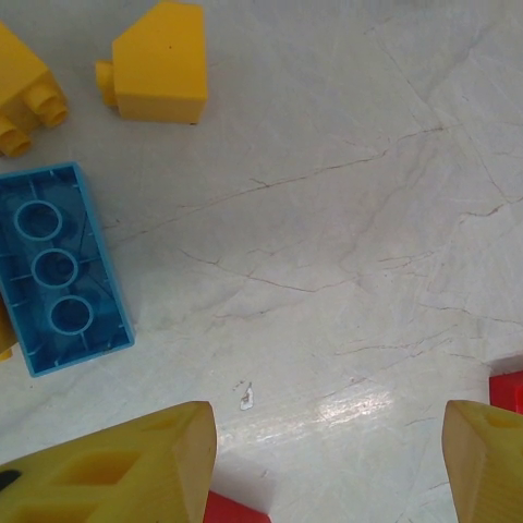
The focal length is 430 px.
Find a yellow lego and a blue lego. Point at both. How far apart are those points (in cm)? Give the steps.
Yellow lego: at (155, 81), depth ≈ 13.8 cm
Blue lego: at (41, 228), depth ≈ 13.8 cm
Gap across the image ≈ 6.1 cm
Depth gap = 13.8 − 13.8 = 0.0 cm
Straight-line distance = √(gap across the image² + depth gap²) = √(6.1² + 0.0²) = 6.1 cm
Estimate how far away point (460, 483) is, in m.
0.082
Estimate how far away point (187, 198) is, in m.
0.173
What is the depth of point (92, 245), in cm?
14.3
